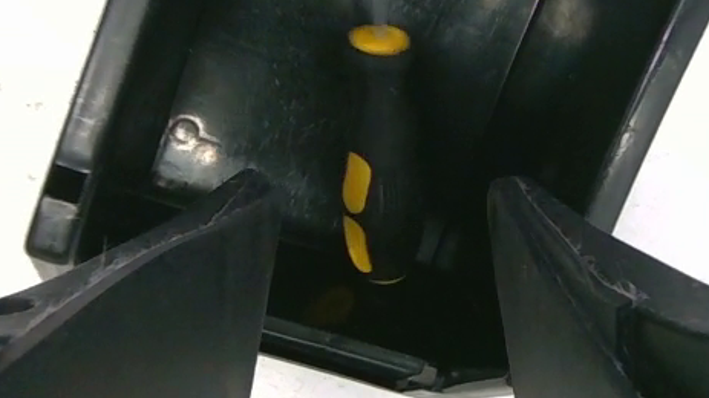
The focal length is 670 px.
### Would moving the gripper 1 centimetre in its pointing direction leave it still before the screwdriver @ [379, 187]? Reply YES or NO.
YES.

